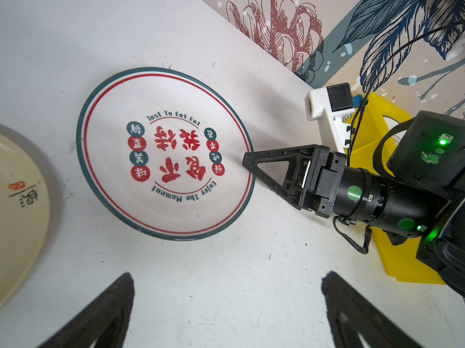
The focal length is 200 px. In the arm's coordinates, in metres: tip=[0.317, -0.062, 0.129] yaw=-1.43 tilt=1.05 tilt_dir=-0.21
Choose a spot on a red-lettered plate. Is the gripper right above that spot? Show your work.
Red-lettered plate: at (165, 154)
Spot straight below the gripper: (161, 281)
Gap right in the image ≈ -0.014 m, after correcting for the viewing angle (in raw pixels, the point is right of the landing spot)
Gap up in the image ≈ 0.122 m
Image right, in the arm's axes = (cos(yaw), sin(yaw)) = (cos(-1.43), sin(-1.43)) = (0.140, -0.990)
Image up, in the arm's axes = (-sin(yaw), cos(yaw)) = (0.990, 0.140)
Move = gap right × image right + gap up × image up = -0.014 × (0.140, -0.990) + 0.122 × (0.990, 0.140) = (0.119, 0.031) m
New position = tip + move = (0.317, -0.062) + (0.119, 0.031) = (0.436, -0.031) m
Distance to move = √(0.119² + 0.031²) = 0.123 m
Lined up (within 0.02 m)? 0.123 ≥ 0.02, so no
